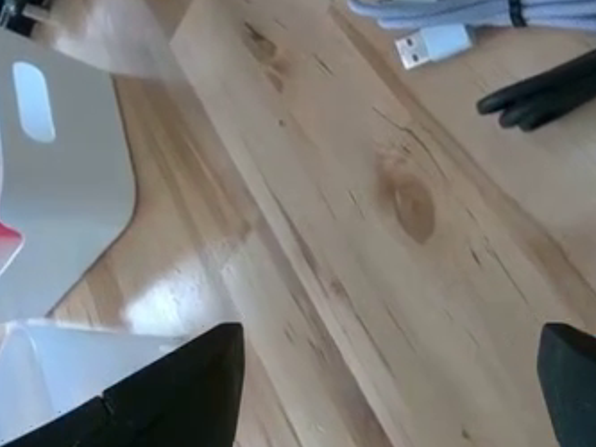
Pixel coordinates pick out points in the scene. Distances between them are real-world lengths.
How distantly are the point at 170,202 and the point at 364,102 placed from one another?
0.150 meters

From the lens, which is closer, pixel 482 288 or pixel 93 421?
pixel 93 421

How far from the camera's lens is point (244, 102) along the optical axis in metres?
0.305

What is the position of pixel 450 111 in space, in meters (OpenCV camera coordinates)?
(0.057, -0.042, 0.215)

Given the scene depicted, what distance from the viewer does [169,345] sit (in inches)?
12.66

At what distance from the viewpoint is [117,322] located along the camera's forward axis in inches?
15.10

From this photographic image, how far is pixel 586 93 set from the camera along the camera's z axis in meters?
0.166

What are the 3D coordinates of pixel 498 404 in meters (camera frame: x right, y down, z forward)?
(0.068, 0.062, 0.188)

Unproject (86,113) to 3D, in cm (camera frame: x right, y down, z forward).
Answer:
(-13.0, -6.8, 37.7)

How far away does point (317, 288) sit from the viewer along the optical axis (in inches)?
10.06

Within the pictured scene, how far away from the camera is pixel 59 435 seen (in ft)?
0.216

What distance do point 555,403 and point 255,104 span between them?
23.3cm

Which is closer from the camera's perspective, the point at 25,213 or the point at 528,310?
the point at 528,310

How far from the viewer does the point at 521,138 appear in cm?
19.3

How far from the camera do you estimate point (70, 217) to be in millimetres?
351

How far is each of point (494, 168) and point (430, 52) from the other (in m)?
0.049

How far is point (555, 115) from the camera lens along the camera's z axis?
7.00 inches

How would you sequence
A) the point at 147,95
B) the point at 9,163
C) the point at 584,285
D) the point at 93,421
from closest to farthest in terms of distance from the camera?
the point at 93,421, the point at 584,285, the point at 9,163, the point at 147,95

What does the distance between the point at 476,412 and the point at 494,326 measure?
0.031 meters

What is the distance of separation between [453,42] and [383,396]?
0.135m

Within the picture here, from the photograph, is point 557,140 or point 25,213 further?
point 25,213

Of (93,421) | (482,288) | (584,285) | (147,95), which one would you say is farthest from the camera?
(147,95)

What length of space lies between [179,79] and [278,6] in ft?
0.286
